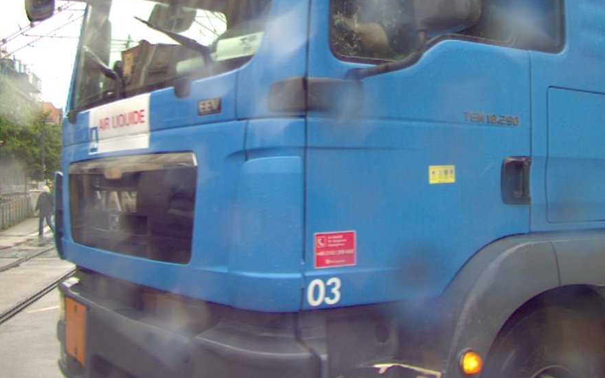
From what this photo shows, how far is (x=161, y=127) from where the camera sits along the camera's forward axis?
266cm

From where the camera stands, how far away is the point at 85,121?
3.32 m

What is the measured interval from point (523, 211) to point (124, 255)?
5.55 feet

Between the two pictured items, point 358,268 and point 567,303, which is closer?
point 358,268

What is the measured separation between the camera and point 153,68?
9.24 ft

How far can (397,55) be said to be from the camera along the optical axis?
8.35 feet

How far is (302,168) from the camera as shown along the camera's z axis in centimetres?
223

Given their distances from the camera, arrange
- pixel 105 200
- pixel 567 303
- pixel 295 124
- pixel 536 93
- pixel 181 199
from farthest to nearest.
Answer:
pixel 105 200, pixel 567 303, pixel 536 93, pixel 181 199, pixel 295 124

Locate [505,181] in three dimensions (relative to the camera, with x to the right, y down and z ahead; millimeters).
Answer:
(793, -29, 2768)

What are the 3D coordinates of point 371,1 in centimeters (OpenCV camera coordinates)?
(26, -69, 262)

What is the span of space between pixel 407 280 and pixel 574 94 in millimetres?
1220

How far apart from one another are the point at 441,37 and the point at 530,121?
80 centimetres

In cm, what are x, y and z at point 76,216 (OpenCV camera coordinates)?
(-119, 14, 349)

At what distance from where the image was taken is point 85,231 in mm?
3385

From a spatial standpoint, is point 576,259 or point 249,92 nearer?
point 249,92

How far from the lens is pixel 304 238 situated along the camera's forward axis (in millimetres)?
2187

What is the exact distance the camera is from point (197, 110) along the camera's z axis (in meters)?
2.43

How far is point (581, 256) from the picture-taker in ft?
9.70

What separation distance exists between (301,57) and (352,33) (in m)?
0.19

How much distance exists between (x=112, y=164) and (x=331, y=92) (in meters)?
1.23

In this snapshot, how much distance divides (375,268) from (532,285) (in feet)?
2.60

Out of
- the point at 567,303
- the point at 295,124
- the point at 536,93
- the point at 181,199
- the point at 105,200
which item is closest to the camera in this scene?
the point at 295,124

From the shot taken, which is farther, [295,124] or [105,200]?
[105,200]
